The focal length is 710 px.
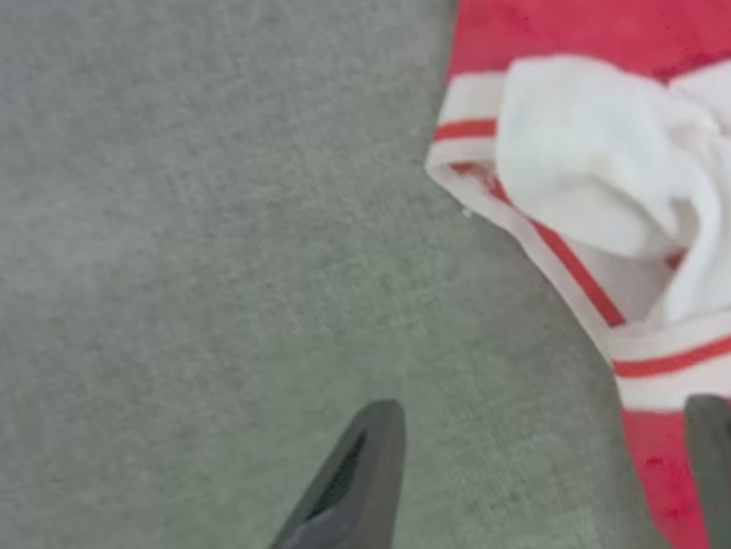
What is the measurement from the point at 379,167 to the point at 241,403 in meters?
0.062

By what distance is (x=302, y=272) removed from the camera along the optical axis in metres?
0.170

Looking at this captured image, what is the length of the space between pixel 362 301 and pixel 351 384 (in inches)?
0.74

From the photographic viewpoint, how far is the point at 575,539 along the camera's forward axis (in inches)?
5.76

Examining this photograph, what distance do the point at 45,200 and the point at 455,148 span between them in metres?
0.098

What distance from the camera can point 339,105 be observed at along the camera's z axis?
0.175 metres

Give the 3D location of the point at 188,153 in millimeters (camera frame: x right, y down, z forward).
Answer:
(-40, -28, 182)

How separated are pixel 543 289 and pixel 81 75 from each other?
0.123 m

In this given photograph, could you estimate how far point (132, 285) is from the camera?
17.9cm

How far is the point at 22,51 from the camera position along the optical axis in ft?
0.649

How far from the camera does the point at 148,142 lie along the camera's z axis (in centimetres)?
18.5

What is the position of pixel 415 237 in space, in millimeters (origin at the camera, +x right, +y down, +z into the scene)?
(11, -9, 165)

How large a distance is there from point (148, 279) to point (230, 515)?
57mm

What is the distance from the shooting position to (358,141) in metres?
0.172

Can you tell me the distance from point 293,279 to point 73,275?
5.2 centimetres

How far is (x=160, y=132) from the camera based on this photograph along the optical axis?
7.25 inches

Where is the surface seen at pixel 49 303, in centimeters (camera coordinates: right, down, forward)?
(-7.1, 0.7, 18.4)

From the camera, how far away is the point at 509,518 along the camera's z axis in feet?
0.492
